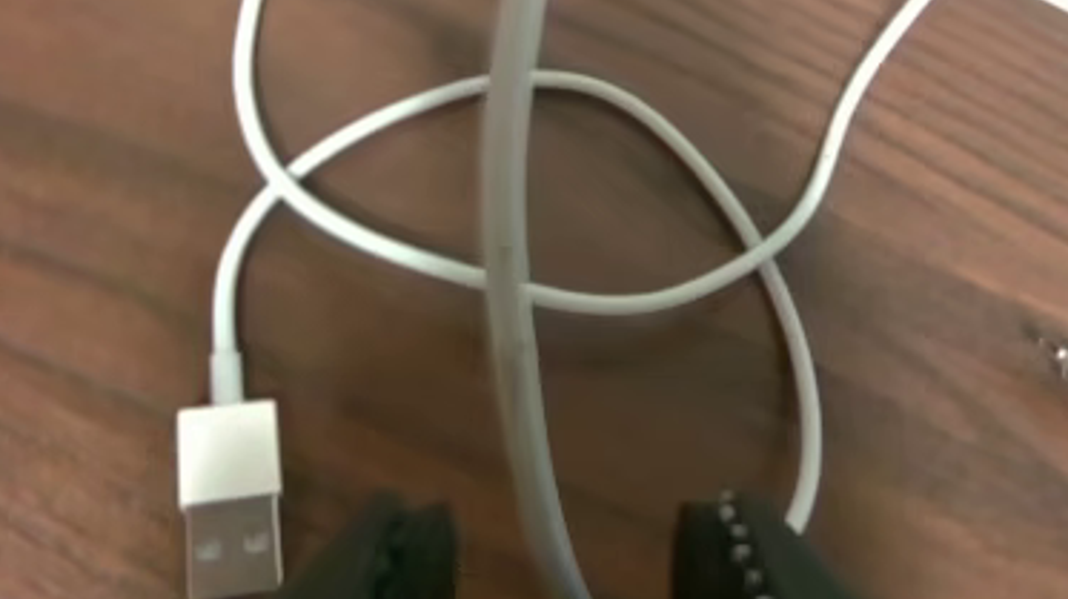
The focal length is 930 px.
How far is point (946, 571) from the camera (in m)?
0.15
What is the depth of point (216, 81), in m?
0.16
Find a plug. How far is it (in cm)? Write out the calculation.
Pixel: (230, 485)
Edges: (227, 405), (232, 594)
Apparent size = √((232 − 227)² + (594 − 405)²) = 189 px
Actual size ≈ 2.6 cm
Depth = focal length × actual size ÷ apparent size = 930 × 2.6 ÷ 189 = 12.8 cm
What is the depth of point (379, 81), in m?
0.17
